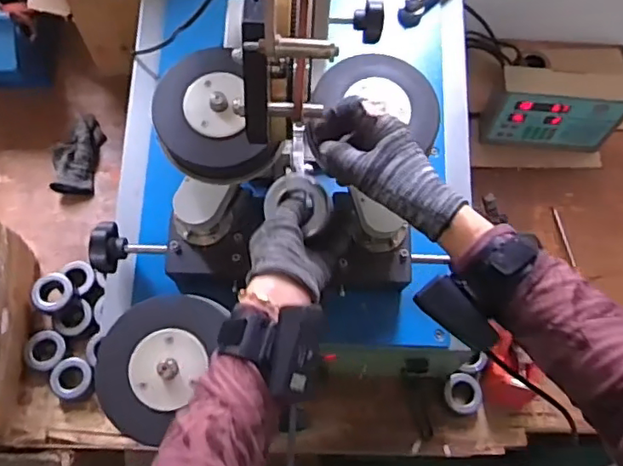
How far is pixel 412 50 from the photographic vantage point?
88.0 centimetres

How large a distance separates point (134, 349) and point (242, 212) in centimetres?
25.7

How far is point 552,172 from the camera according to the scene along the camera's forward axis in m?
1.068

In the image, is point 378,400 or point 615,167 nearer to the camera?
point 378,400

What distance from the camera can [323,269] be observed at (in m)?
0.526

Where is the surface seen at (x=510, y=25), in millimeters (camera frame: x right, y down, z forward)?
(425, -445, 1217)

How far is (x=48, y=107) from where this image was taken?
3.566 feet

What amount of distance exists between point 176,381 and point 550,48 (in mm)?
1055

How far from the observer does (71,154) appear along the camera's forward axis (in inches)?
39.68

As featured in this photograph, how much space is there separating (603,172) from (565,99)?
184 millimetres

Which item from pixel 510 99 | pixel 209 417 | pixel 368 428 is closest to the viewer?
pixel 209 417

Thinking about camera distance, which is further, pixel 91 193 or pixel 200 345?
pixel 91 193

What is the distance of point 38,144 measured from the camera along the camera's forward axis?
42.62 inches

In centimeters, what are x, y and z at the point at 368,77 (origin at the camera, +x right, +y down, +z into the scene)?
(5.9, -16.2, 59.5)

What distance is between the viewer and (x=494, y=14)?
1.208 metres

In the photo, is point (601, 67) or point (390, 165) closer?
point (390, 165)

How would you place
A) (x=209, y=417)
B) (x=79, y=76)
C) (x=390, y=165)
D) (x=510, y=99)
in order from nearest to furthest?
(x=209, y=417) < (x=390, y=165) < (x=510, y=99) < (x=79, y=76)

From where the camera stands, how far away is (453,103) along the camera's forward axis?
84.0 centimetres

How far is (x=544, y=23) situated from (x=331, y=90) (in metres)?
0.802

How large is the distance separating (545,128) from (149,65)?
69.1 centimetres

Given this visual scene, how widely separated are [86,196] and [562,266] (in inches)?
32.85

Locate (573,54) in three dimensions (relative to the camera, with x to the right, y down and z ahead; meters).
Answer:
(0.544, -0.370, 1.182)

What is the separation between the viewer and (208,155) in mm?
575
